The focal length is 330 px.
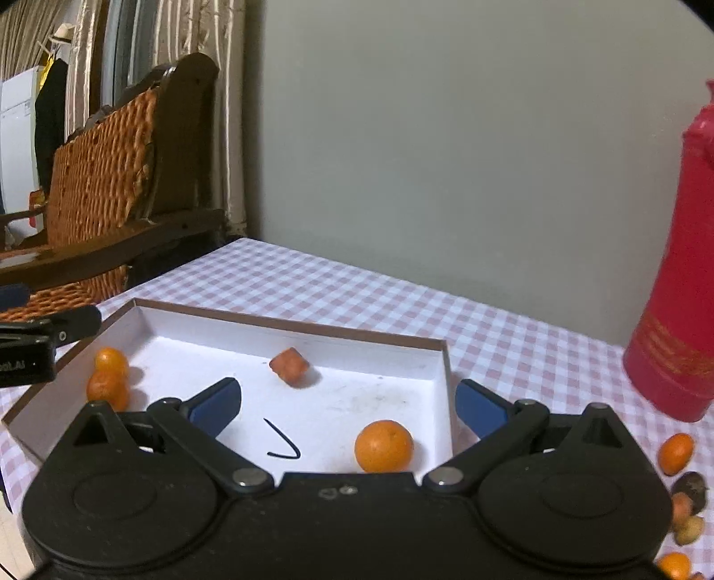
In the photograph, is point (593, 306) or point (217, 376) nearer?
point (217, 376)

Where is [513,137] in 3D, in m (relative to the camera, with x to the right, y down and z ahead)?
(0.215, -0.217, 0.358)

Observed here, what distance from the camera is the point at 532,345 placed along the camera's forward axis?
1.133 ft

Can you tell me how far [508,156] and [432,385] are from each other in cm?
31.3

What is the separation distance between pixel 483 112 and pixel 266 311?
0.387 metres

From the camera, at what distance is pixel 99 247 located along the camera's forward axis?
415 mm

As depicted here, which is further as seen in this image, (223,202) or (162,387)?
(223,202)

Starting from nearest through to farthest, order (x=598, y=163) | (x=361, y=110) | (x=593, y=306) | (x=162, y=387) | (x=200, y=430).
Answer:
(x=200, y=430) → (x=162, y=387) → (x=598, y=163) → (x=593, y=306) → (x=361, y=110)

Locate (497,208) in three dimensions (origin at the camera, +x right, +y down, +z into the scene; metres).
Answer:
(0.204, -0.129, 0.411)

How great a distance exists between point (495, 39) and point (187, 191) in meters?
0.601

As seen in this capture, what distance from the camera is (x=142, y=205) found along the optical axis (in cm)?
53.2

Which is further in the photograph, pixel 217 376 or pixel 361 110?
pixel 361 110

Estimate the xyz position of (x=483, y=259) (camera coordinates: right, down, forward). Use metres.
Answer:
(0.194, -0.062, 0.450)

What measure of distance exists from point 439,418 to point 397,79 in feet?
1.490

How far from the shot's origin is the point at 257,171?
63.3 centimetres

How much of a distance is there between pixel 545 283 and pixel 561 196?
0.124 m

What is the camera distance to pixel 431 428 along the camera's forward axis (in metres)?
0.243

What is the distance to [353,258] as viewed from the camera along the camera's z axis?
22.87 inches

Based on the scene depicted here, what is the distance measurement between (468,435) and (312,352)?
0.154 meters

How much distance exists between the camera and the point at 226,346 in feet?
1.029

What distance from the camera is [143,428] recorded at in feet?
0.244

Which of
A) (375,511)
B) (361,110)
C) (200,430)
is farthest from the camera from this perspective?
(361,110)

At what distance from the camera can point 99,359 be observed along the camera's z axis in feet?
0.794
